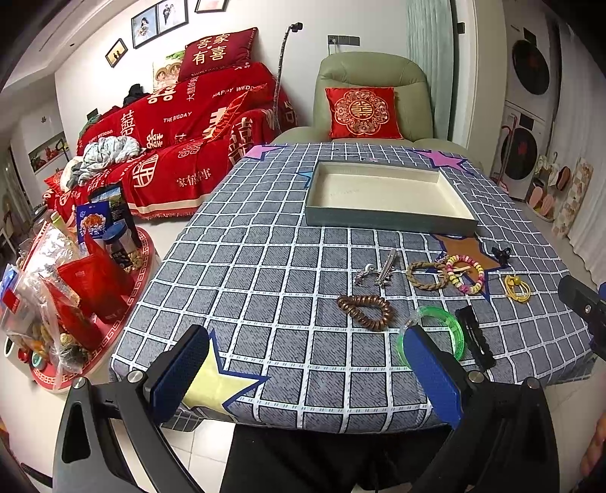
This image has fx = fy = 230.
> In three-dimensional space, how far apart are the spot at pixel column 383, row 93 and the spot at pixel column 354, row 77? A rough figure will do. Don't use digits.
Two hundred forty-four millimetres
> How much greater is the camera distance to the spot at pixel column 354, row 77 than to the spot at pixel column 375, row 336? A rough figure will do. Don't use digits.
Nine hundred eight millimetres
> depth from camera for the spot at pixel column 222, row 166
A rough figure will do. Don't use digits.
One thousand one hundred forty-four millimetres
